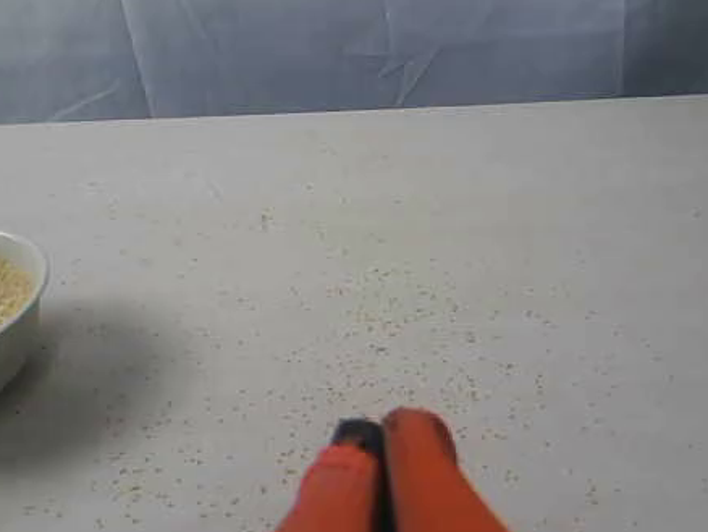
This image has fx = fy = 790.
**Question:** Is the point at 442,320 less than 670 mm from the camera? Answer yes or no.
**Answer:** Yes

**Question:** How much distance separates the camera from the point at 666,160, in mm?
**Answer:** Around 584 mm

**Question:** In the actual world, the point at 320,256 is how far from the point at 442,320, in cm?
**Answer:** Around 9.9 cm

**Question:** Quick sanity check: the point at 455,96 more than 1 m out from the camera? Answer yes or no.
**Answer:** No

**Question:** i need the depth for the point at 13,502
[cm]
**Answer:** Around 34.7 cm

